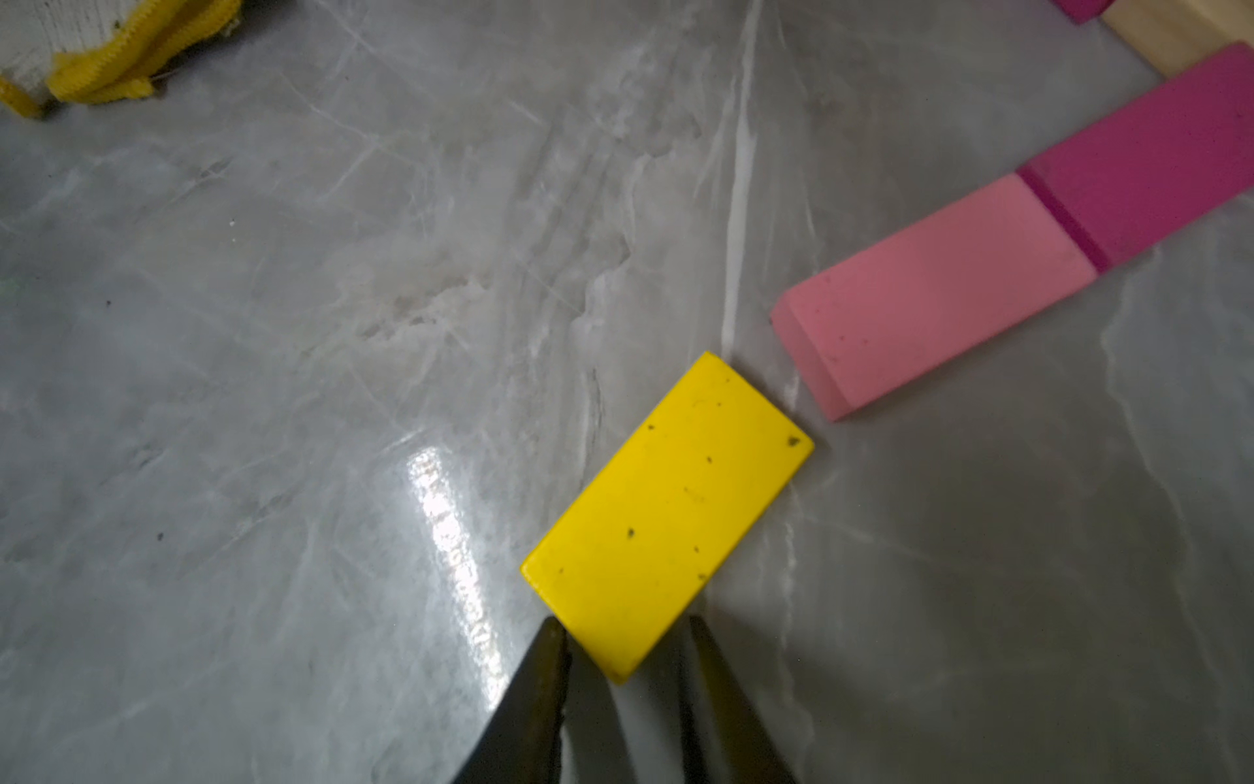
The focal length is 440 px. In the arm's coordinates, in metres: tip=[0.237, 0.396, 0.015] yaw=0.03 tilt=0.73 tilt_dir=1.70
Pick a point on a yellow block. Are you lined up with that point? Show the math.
Yellow block: pixel (667, 511)
Spot straight below the gripper: (626, 642)
Offset right in the picture ≈ 0.010 m
Offset up in the picture ≈ 0.025 m
Picture right, in the arm's axes = (cos(yaw), sin(yaw)) = (cos(0.03), sin(0.03)) = (1.000, 0.030)
Picture up, in the arm's axes = (-sin(yaw), cos(yaw)) = (-0.030, 1.000)
Move = offset right × picture right + offset up × picture up = 0.010 × (1.000, 0.030) + 0.025 × (-0.030, 1.000) = (0.009, 0.025) m
New position = tip + move = (0.237, 0.396) + (0.009, 0.025) = (0.246, 0.421) m
Distance to move = √(0.009² + 0.025²) = 0.027 m
Lined up (within 0.02 m)? 0.027 ≥ 0.02, so no
